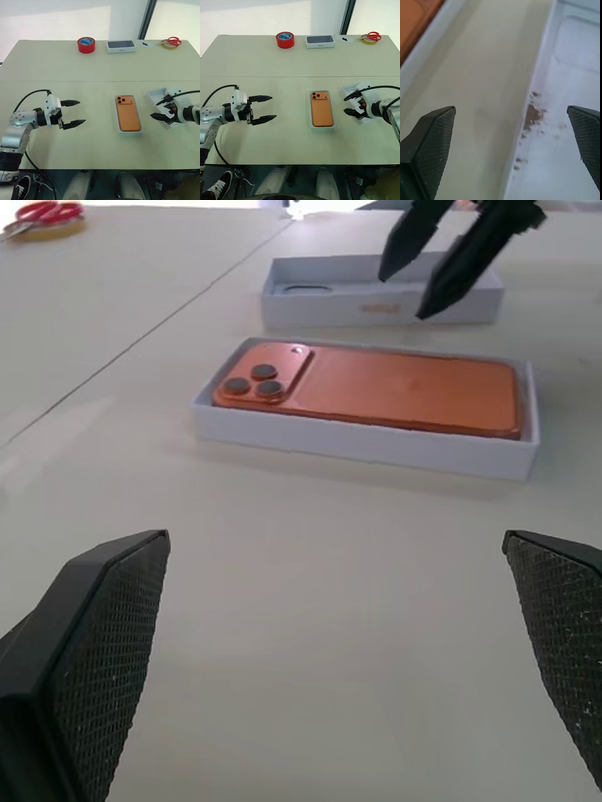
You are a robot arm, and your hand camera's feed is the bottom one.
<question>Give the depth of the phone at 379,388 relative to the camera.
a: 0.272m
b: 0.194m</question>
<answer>a: 0.272m</answer>
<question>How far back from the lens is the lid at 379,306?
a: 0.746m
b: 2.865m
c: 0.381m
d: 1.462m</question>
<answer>c: 0.381m</answer>
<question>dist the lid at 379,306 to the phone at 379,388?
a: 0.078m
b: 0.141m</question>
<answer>b: 0.141m</answer>
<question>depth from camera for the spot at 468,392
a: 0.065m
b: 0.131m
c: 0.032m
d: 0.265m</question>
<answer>d: 0.265m</answer>
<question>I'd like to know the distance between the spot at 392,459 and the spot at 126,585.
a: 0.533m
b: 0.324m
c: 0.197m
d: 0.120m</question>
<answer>c: 0.197m</answer>
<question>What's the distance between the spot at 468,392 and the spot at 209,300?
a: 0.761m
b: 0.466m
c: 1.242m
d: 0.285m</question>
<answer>d: 0.285m</answer>
